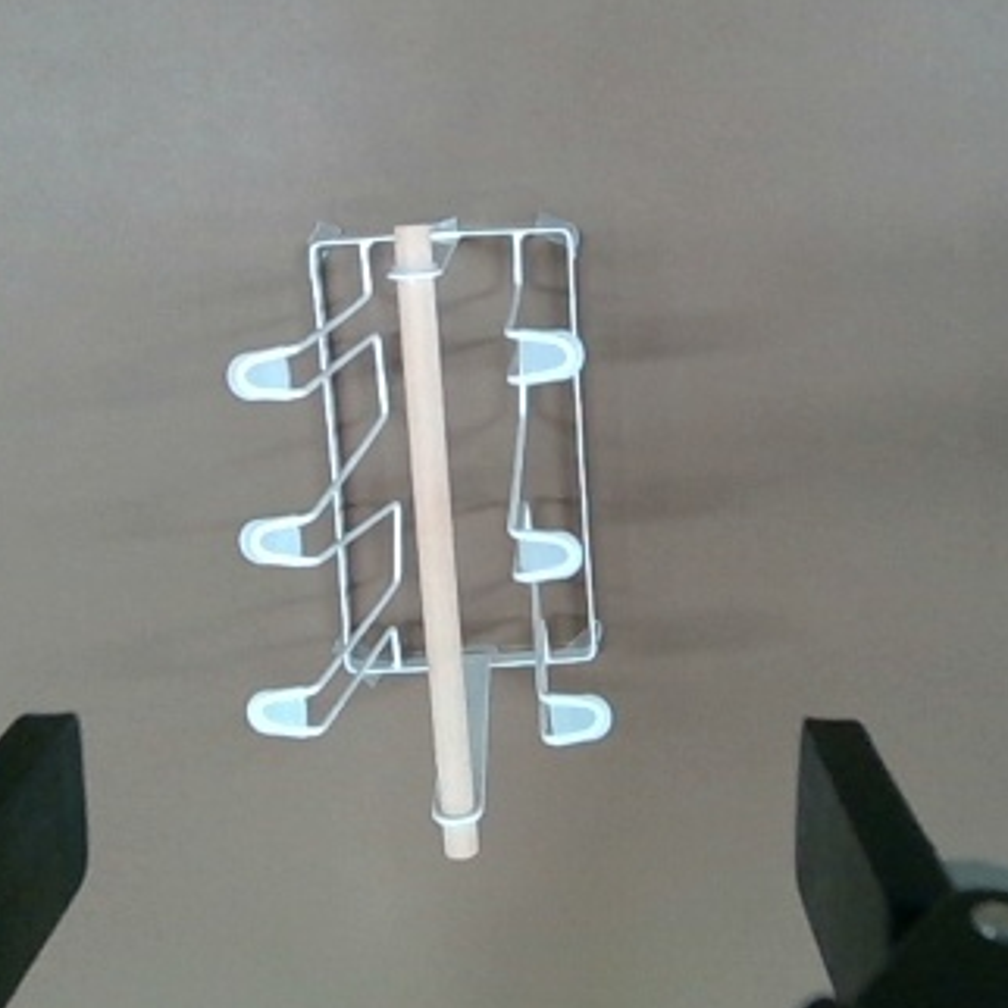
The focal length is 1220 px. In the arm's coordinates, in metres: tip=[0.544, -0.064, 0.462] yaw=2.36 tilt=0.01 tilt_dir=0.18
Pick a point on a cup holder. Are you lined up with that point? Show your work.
Cup holder: pixel (549, 558)
Spot straight below the gripper: (505, 364)
Offset right in the picture ~ 0.018 m
Offset up in the picture ~ -0.057 m
Picture right, in the arm's axes = (cos(yaw), sin(yaw)) = (cos(2.36), sin(2.36)) = (-0.710, 0.704)
Picture up, in the arm's axes = (-sin(yaw), cos(yaw)) = (-0.704, -0.710)
Move = offset right * picture right + offset up * picture up = 0.018 * (-0.710, 0.704) + (-0.057) * (-0.704, -0.710) = (0.027, 0.053) m
New position = tip + move = (0.544, -0.064) + (0.027, 0.053) = (0.571, -0.011) m
Distance to move = sqrt(0.027**2 + 0.053**2) = 0.059 m
Lined up (within 0.02 m)? 0.059 >= 0.02, so no
